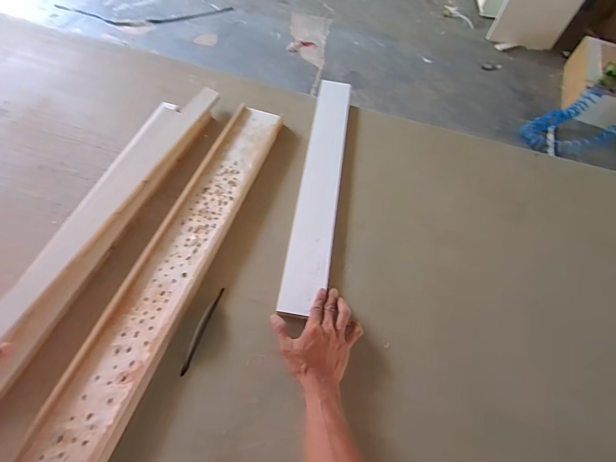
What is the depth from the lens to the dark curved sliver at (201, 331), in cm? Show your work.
Edges: (220, 288), (180, 375)
Physical size across the line of sight ≈ 16.6 cm
Apparent size = √((220 − 180)² + (375 − 288)²) = 96 px
Focal length ≈ 340 px
Distance = focal length × physical size / apparent size = 340 × 16.6 / 96 = 58.8 cm
